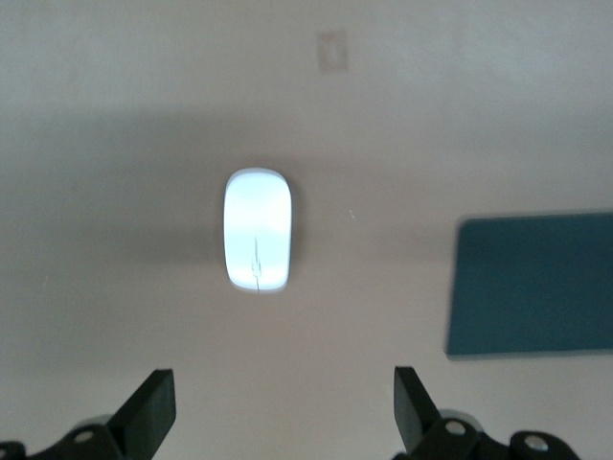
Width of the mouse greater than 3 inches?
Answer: no
